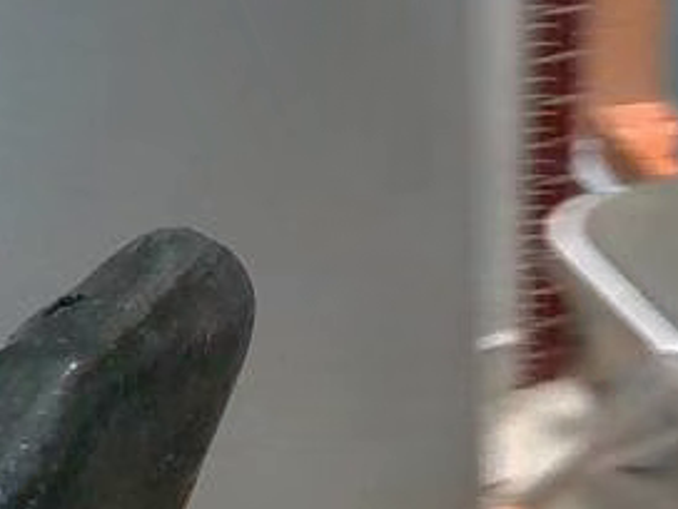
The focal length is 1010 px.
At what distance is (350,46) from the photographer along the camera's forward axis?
48.7cm

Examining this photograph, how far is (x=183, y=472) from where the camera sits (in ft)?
0.292

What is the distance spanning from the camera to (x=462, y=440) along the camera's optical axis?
0.678 meters

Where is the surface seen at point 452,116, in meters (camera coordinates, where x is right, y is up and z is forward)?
(0.061, 0.073, 0.536)

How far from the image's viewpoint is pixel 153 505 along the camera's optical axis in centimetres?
8.2

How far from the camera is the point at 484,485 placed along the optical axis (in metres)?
0.717

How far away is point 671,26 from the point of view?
0.851m

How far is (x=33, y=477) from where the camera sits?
2.59 inches

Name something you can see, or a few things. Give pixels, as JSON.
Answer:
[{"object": "fridge", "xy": [110, 51]}]

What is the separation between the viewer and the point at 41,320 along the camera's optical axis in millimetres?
81
